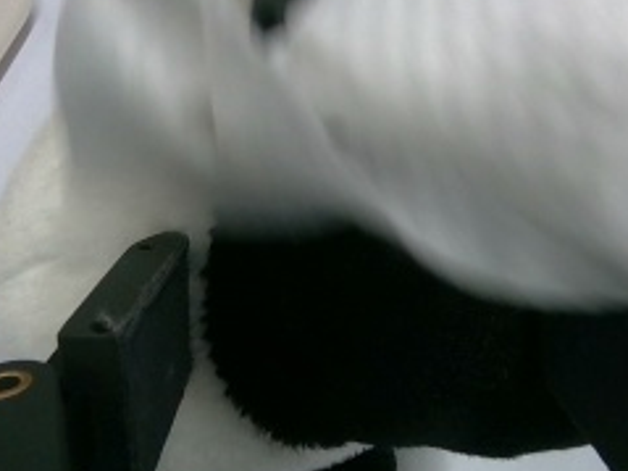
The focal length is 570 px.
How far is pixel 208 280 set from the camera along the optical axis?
10.0 cm

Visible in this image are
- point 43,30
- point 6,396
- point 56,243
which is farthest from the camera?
point 43,30

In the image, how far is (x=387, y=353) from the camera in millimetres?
109

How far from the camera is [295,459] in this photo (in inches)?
4.27

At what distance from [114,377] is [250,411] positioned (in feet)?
0.130

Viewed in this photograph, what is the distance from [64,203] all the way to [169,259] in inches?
0.91

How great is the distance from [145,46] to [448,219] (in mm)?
50

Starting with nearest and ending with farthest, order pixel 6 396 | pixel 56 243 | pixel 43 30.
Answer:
pixel 6 396 → pixel 56 243 → pixel 43 30

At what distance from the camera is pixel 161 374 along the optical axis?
83 mm

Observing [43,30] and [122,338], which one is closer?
[122,338]

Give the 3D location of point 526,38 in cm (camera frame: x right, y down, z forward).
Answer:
(2.4, -2.2, 6.3)

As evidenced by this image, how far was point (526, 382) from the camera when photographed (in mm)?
95

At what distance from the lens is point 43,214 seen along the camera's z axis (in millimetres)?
96

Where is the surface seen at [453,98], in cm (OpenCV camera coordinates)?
(1.6, -1.6, 6.6)

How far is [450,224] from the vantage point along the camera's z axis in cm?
7.5

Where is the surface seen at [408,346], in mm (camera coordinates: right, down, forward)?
(18, 21, 108)

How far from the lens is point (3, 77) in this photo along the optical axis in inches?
11.87

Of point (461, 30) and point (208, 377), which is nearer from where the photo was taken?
point (461, 30)

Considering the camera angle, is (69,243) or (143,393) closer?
(143,393)

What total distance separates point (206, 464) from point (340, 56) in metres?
0.075

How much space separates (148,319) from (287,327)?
4.1 centimetres

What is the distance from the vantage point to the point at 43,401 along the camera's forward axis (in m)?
0.062
